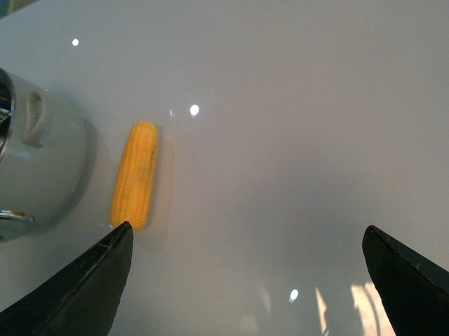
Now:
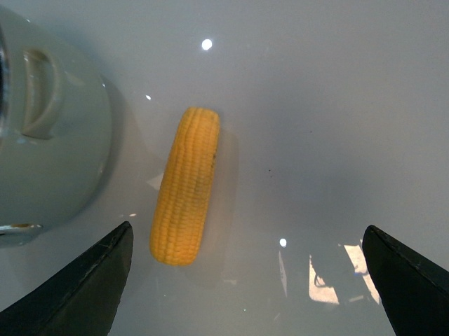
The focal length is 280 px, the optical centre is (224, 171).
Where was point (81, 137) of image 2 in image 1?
[61, 149]
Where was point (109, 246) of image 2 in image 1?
on the gripper
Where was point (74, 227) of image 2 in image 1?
[60, 230]
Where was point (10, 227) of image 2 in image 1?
[11, 213]
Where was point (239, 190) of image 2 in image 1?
[175, 176]
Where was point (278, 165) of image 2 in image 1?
[200, 154]
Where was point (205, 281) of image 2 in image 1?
[156, 248]
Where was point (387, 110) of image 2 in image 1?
[264, 106]
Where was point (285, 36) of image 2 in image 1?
[198, 73]
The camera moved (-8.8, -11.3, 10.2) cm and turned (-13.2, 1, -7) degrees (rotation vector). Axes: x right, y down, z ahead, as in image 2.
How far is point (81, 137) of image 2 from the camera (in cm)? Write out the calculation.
In image 1: (61, 149)
Lens distortion: small
Corrected for the turn = (61, 149) rotated by (13.2, -1, 7) degrees = (53, 59)
Shift in y = 59 - 137 = -78 px
Pixels from centre = 59 - 171 = -112 px
Depth = (focal length · move down - pixels from centre · move ahead) / shift = (280 · (-11.3) - (-112) · 10.2) / (-78) = (-3164 - (-1142.4)) / (-78) = -2021.6 / (-78) = 25.9 cm
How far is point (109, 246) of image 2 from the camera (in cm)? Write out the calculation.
In image 1: it moves with the camera, so can't triangulate
Depth by eye ≈ 8.4 cm
